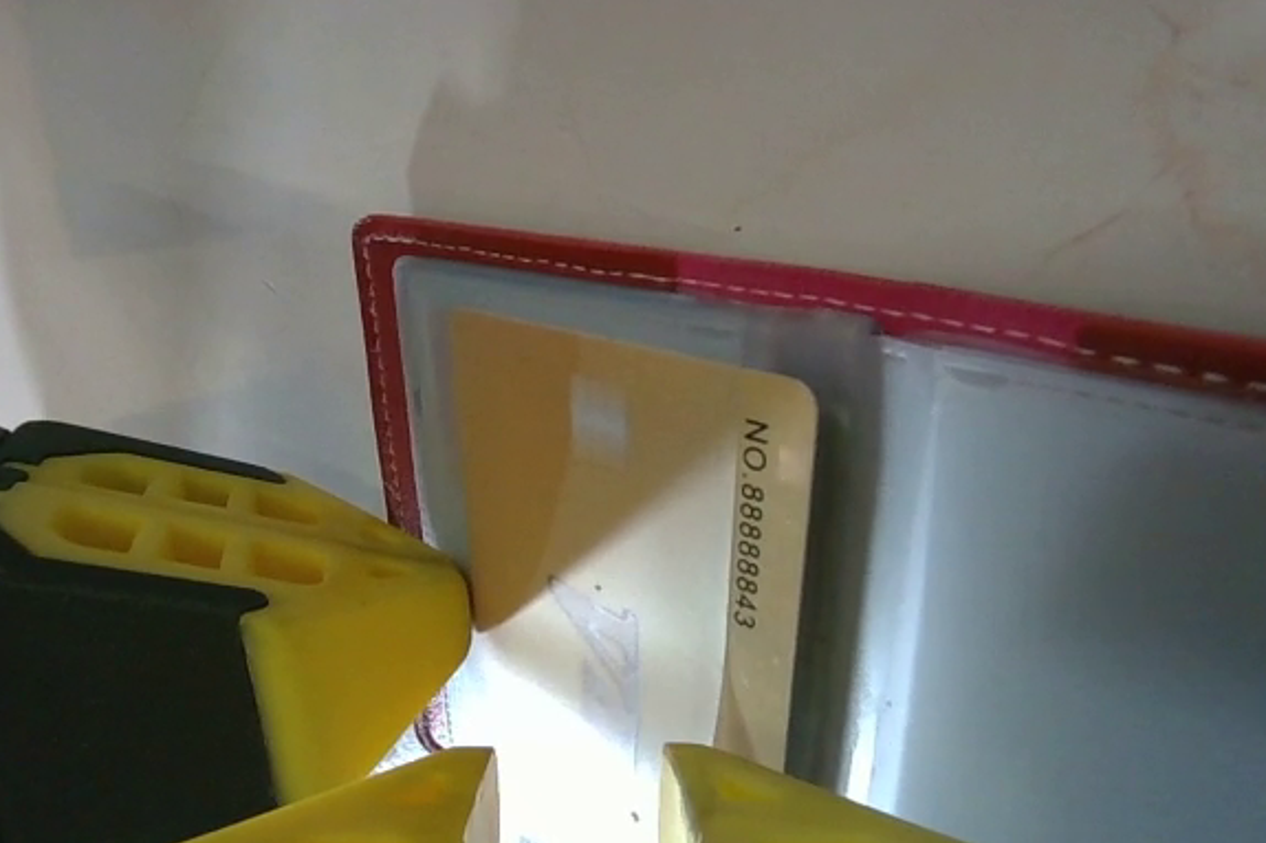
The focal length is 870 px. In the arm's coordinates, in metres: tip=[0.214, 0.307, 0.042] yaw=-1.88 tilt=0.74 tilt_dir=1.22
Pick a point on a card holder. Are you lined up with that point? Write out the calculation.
Card holder: at (1035, 672)
Spot straight below the gripper: (685, 704)
Gap right in the image ~ 0.035 m
Gap up in the image ~ 0.022 m
Image right, in the arm's axes = (cos(yaw), sin(yaw)) = (cos(-1.88), sin(-1.88)) = (-0.304, -0.953)
Image up, in the arm's axes = (-sin(yaw), cos(yaw)) = (0.953, -0.304)
Move = gap right * image right + gap up * image up = 0.035 * (-0.304, -0.953) + 0.022 * (0.953, -0.304) = (0.010, -0.040) m
New position = tip + move = (0.214, 0.307) + (0.010, -0.040) = (0.224, 0.267) m
Length of the move = sqrt(0.010**2 + (-0.040)**2) = 0.041 m
Lined up (within 0.02 m)? 0.041 >= 0.02, so no
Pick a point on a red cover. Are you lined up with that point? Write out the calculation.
Red cover: at (1220, 364)
Spot straight below the gripper: (685, 704)
Gap right in the image ~ 0.040 m
Gap up in the image ~ 0.051 m
Image right, in the arm's axes = (cos(yaw), sin(yaw)) = (cos(-1.88), sin(-1.88)) = (-0.304, -0.953)
Image up, in the arm's axes = (-sin(yaw), cos(yaw)) = (0.953, -0.304)
Move = gap right * image right + gap up * image up = 0.040 * (-0.304, -0.953) + 0.051 * (0.953, -0.304) = (0.036, -0.054) m
New position = tip + move = (0.214, 0.307) + (0.036, -0.054) = (0.250, 0.253) m
Length of the move = sqrt(0.036**2 + (-0.054)**2) = 0.065 m
Lined up (within 0.02 m)? 0.065 >= 0.02, so no
